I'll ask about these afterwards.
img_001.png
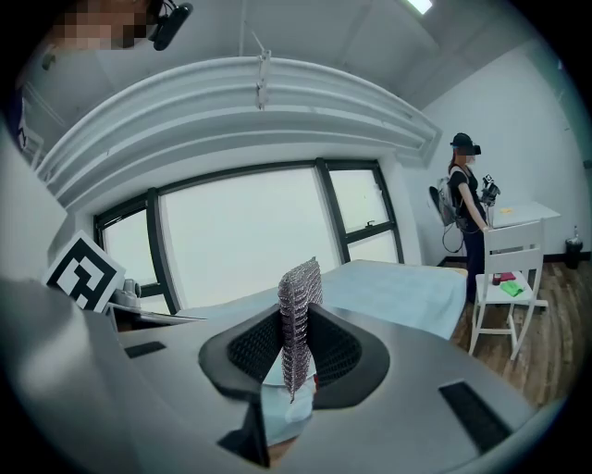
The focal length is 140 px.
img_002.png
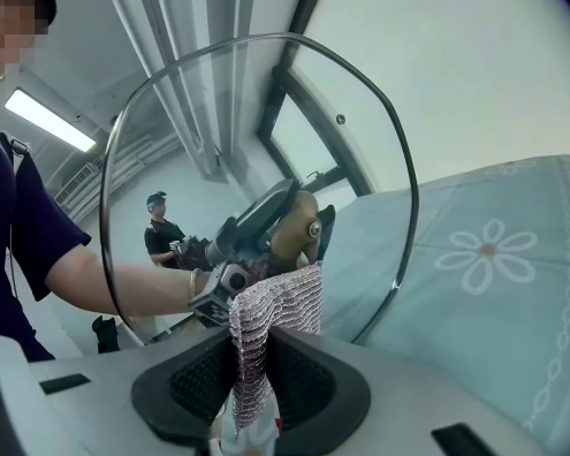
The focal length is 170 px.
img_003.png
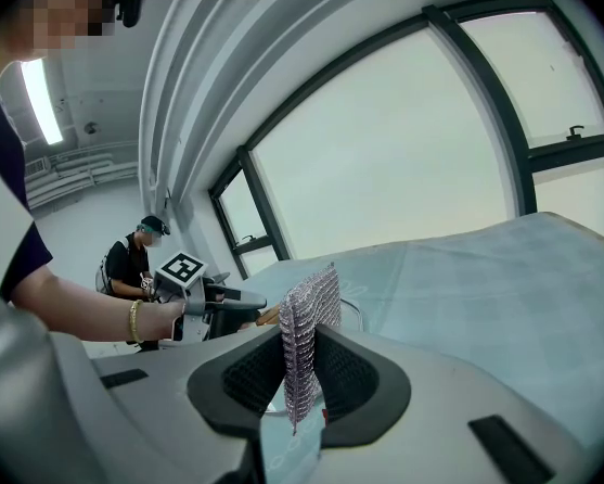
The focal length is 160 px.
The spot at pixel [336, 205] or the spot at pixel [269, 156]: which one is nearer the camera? The spot at pixel [336, 205].
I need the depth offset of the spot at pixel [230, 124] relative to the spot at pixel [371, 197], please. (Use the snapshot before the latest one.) About 38.9 inches.
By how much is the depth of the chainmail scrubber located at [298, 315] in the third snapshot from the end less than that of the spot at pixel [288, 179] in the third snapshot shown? 45.8 inches.
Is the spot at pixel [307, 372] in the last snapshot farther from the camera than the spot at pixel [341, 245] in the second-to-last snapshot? No.
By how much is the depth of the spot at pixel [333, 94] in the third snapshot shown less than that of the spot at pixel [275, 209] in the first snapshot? 18.7 inches.
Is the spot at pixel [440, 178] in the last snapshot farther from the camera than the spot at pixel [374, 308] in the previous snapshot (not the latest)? Yes.
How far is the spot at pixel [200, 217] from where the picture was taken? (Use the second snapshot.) About 102.5 inches.
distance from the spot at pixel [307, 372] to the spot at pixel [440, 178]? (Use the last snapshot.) About 38.0 inches.
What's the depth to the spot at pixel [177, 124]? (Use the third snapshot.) About 35.6 inches.
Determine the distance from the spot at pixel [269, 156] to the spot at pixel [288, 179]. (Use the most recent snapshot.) About 11.5 inches.
